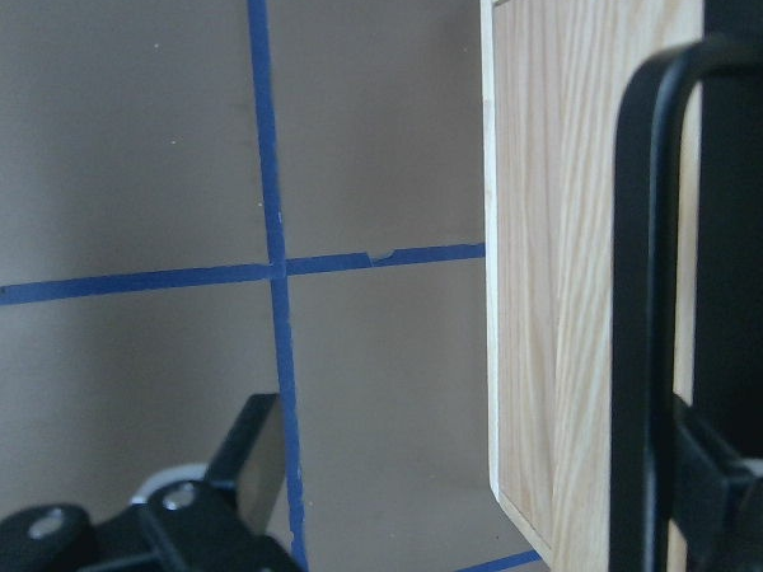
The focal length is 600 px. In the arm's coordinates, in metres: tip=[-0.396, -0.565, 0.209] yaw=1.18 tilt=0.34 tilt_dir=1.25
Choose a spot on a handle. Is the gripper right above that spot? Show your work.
Handle: pixel (654, 104)
Spot straight below the gripper: (328, 272)
Error right in the picture: about 0.027 m
Error up in the picture: about 0.077 m
Picture right, in the arm's axes = (cos(yaw), sin(yaw)) = (cos(1.18), sin(1.18)) = (0.381, 0.925)
Picture up, in the arm's axes = (-sin(yaw), cos(yaw)) = (-0.925, 0.381)
Move = error right * picture right + error up * picture up = 0.027 * (0.381, 0.925) + 0.077 * (-0.925, 0.381) = (-0.061, 0.054) m
Goal = tip + move = (-0.396, -0.565) + (-0.061, 0.054) = (-0.457, -0.511) m
Distance to move = sqrt((-0.061)^2 + 0.054^2) = 0.081 m
Lined up (within 0.02 m)? 0.081 >= 0.02, so no
